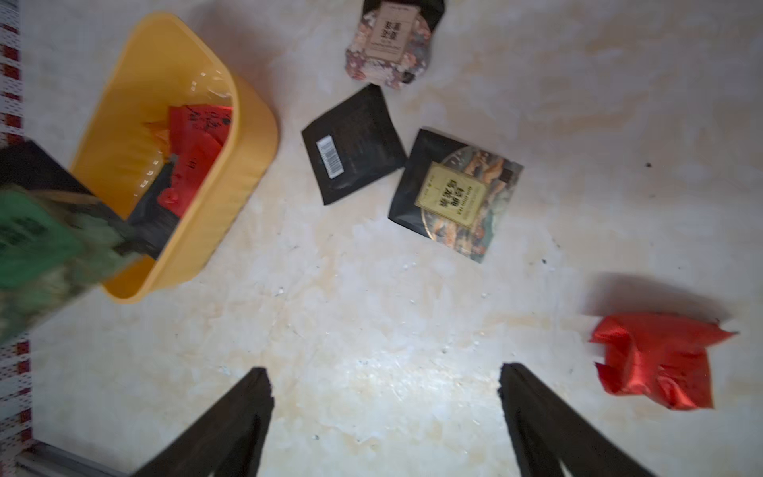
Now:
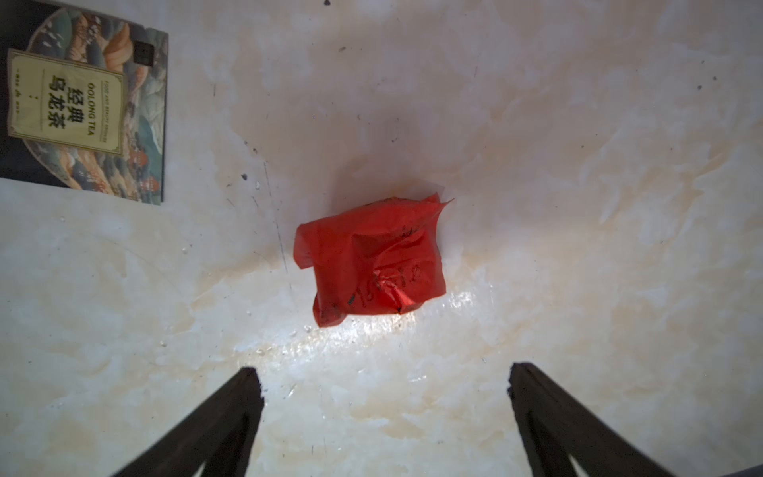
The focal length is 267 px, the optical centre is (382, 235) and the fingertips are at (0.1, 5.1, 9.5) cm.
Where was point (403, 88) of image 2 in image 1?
[700, 231]
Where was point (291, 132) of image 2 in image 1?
[592, 241]
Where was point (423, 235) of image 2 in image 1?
[703, 352]
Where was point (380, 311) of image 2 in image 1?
[655, 398]
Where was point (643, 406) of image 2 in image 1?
out of view
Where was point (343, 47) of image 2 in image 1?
[653, 195]
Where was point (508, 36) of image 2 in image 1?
out of view
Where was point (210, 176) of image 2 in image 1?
[519, 254]
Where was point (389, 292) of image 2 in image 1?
[666, 387]
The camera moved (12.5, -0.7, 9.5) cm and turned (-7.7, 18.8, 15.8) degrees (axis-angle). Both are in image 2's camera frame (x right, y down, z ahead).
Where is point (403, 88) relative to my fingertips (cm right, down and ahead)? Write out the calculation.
Match in image 1: (700, 231)
Lens distortion: small
Without the rotation = (700, 231) rotated by (7.7, -18.8, -15.8) degrees = (536, 143)
Disparity in x = 536 − 403 = 133 px
Pixels from centre = 536 − 382 = 154 px
Depth = (focal length × move right − pixels from centre × move ahead) / disparity = (267 × 12.5 − 154 × 9.5) / 133 = (3337.5 − 1463) / 133 = 1874.5 / 133 = 14.1 cm
Right of the camera ≈ 1.1 cm
Down from the camera ≈ -7.2 cm
From the fingertips = (right, down, depth) − fingertips = (1.1, -7.2, 14.1) − (0.1, 5.1, 9.5) = (1.0, -12.3, 4.6) cm
Between the fingers? no
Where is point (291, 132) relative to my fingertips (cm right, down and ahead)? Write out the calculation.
Match in image 1: (592, 241)
Lens distortion: small
Without the rotation = (592, 241) rotated by (7.7, -18.8, -15.8) degrees = (469, 169)
Disparity in x = 469 − 291 = 178 px
Pixels from centre = 469 − 382 = 87 px
Depth = (focal length × move right − pixels from centre × move ahead) / disparity = (267 × 12.5 − 87 × 9.5) / 178 = (3337.5 − 826.5) / 178 = 2511 / 178 = 14.1 cm
Right of the camera ≈ -4.8 cm
Down from the camera ≈ -5.1 cm
From the fingertips = (right, down, depth) − fingertips = (-4.8, -5.1, 14.1) − (0.1, 5.1, 9.5) = (-4.9, -10.2, 4.6) cm
Between the fingers? no
